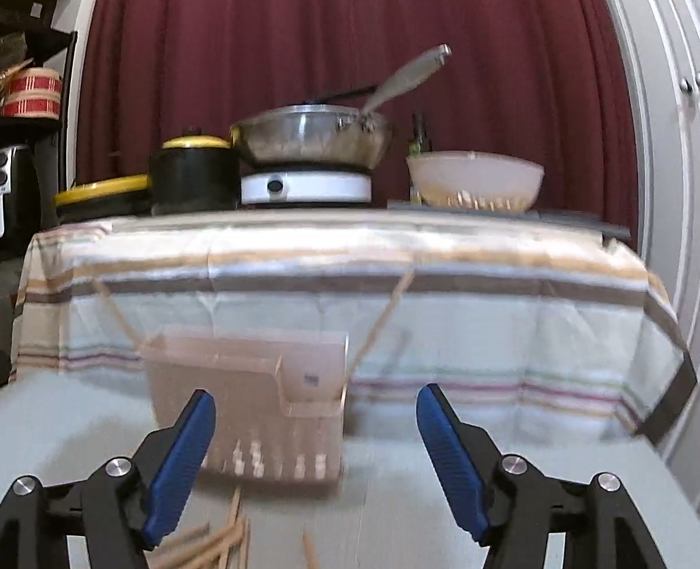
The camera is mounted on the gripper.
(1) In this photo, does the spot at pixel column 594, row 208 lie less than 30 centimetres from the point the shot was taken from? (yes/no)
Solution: no
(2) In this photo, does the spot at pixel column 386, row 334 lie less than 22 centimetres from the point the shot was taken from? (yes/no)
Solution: no
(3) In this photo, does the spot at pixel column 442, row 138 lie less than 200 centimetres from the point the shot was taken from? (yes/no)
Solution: yes
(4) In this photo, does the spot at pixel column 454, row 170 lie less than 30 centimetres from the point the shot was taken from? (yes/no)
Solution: no
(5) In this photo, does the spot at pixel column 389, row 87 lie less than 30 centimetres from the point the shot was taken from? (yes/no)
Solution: no
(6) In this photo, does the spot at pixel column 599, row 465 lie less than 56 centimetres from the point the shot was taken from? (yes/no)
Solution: yes
